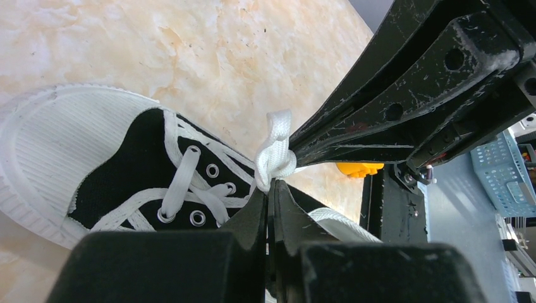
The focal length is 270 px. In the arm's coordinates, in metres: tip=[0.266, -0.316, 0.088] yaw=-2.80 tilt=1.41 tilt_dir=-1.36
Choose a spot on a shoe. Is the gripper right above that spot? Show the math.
Shoe: at (112, 166)
Spot straight below the gripper: (210, 215)
Offset right in the image ≈ -0.075 m
Offset up in the image ≈ 0.002 m
Image right, in the arm's axes = (cos(yaw), sin(yaw)) = (cos(-2.80), sin(-2.80)) = (-0.942, -0.335)
Image up, in the arm's axes = (-sin(yaw), cos(yaw)) = (0.335, -0.942)
Move = offset right × image right + offset up × image up = -0.075 × (-0.942, -0.335) + 0.002 × (0.335, -0.942) = (0.071, 0.023) m
Goal = tip + move = (0.266, -0.316) + (0.071, 0.023) = (0.337, -0.293) m
Distance to move = √(0.071² + 0.023²) = 0.075 m
Lined up (within 0.02 m)? 0.075 ≥ 0.02, so no
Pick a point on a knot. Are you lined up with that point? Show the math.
Knot: at (276, 157)
Spot straight below the gripper: (210, 215)
Offset right in the image ≈ -0.008 m, ignoring height (the point only appears right of the landing spot because of the viewpoint)
Offset up in the image ≈ 0.010 m
Image right, in the arm's axes = (cos(yaw), sin(yaw)) = (cos(-2.80), sin(-2.80)) = (-0.942, -0.335)
Image up, in the arm's axes = (-sin(yaw), cos(yaw)) = (0.335, -0.942)
Move = offset right × image right + offset up × image up = -0.008 × (-0.942, -0.335) + 0.010 × (0.335, -0.942) = (0.011, -0.007) m
Goal = tip + move = (0.266, -0.316) + (0.011, -0.007) = (0.277, -0.323) m
Distance to move = √(0.011² + (-0.007)²) = 0.013 m
Lined up (within 0.02 m)? 0.013 < 0.02, so yes
